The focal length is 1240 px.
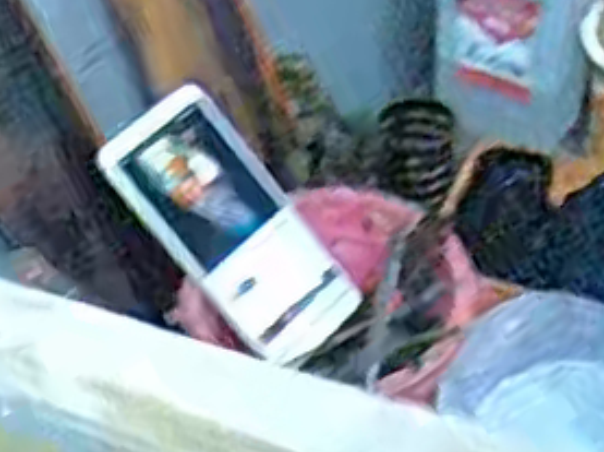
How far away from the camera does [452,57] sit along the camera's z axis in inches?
35.41

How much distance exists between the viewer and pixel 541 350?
72.4cm

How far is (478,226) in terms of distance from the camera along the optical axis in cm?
87.9

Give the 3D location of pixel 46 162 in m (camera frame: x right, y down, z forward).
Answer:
(-0.143, -0.035, 0.698)

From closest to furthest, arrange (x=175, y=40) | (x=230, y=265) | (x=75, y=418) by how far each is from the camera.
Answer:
(x=75, y=418) → (x=230, y=265) → (x=175, y=40)

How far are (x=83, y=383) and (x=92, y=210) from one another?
0.276 metres

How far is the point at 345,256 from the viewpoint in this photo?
0.710 metres

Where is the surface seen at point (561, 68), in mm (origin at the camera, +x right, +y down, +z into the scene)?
(177, -107, 857)

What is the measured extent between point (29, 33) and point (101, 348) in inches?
12.09

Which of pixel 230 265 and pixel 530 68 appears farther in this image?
pixel 530 68

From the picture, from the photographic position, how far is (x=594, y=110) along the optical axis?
861 millimetres

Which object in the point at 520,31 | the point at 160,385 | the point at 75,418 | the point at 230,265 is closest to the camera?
the point at 160,385

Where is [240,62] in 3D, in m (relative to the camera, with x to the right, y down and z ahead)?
(-0.039, -0.103, 0.788)

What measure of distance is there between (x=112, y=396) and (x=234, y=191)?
272mm

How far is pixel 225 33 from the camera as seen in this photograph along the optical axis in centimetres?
78.4

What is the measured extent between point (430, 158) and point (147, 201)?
245 mm

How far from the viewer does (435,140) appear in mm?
833

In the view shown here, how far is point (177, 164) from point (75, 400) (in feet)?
0.805

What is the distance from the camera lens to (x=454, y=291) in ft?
2.161

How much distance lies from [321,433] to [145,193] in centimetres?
32.2

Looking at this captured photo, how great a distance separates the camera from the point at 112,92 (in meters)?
0.756

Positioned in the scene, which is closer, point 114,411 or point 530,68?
point 114,411

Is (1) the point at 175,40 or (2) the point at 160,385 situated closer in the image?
(2) the point at 160,385
